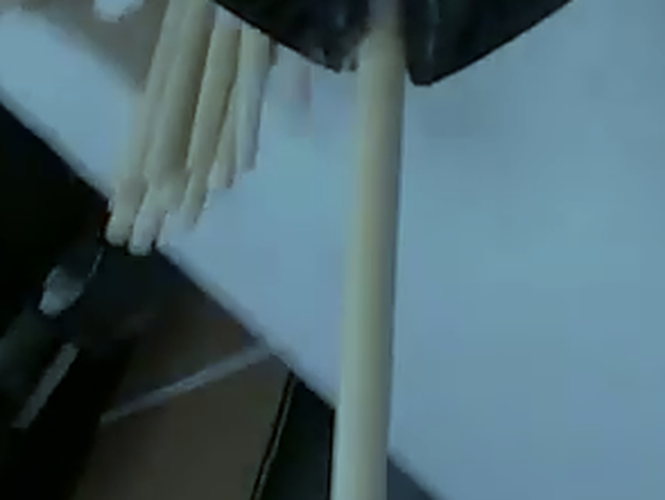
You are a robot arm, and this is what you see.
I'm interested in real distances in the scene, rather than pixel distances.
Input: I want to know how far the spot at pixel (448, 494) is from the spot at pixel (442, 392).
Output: 9.2 centimeters
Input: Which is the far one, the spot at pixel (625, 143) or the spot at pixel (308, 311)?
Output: the spot at pixel (308, 311)
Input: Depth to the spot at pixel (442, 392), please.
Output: 53.9 centimeters
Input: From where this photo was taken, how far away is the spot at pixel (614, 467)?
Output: 53.5 centimeters
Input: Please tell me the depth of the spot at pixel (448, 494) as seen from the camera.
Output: 60.1 centimeters
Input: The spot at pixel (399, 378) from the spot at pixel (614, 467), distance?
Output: 11.9 centimeters
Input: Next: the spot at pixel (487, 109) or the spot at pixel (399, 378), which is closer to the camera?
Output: the spot at pixel (487, 109)
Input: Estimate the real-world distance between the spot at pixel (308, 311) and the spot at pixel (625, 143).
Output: 19.7 centimeters
